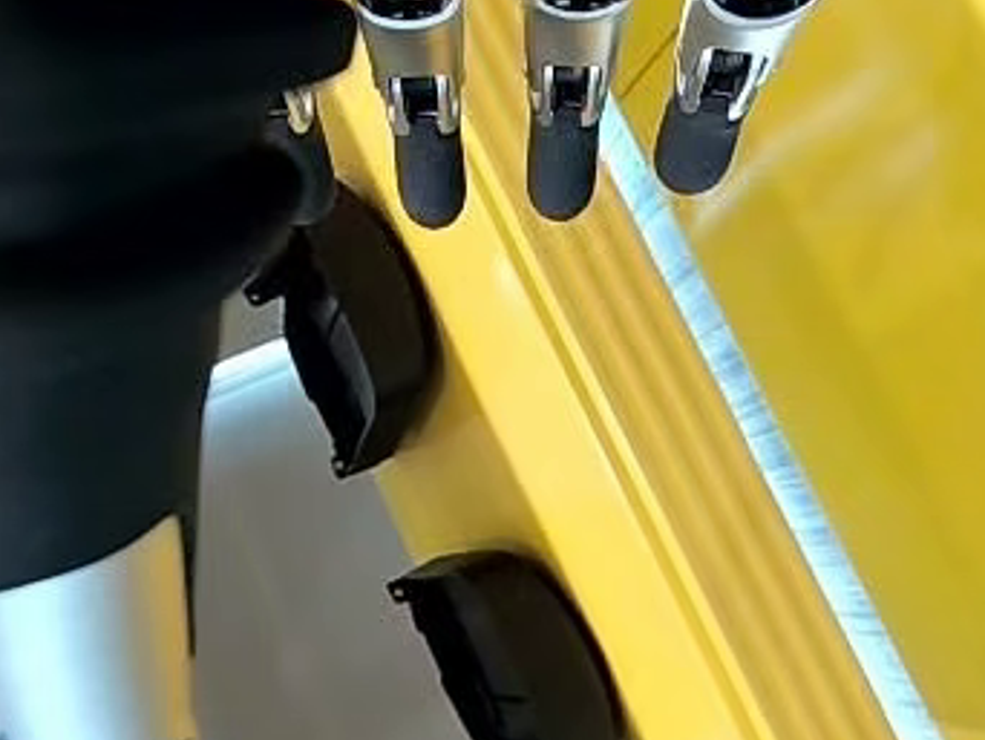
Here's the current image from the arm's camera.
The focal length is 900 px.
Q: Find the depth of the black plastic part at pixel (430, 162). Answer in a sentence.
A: The depth of the black plastic part at pixel (430, 162) is 174 millimetres.
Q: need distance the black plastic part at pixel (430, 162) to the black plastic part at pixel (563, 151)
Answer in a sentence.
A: The vector from the black plastic part at pixel (430, 162) to the black plastic part at pixel (563, 151) has a length of 26 millimetres.
